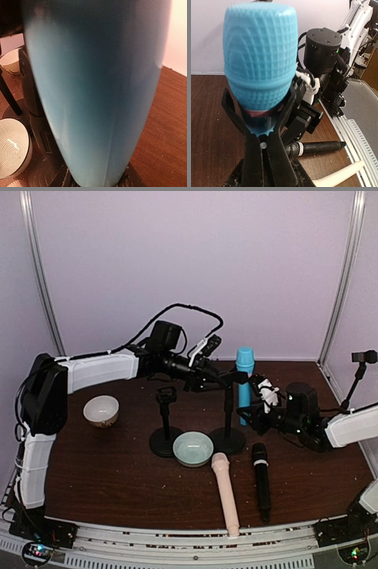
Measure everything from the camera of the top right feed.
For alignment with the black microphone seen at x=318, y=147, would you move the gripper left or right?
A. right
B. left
A

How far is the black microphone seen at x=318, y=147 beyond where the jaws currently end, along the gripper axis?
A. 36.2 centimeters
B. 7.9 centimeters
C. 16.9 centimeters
C

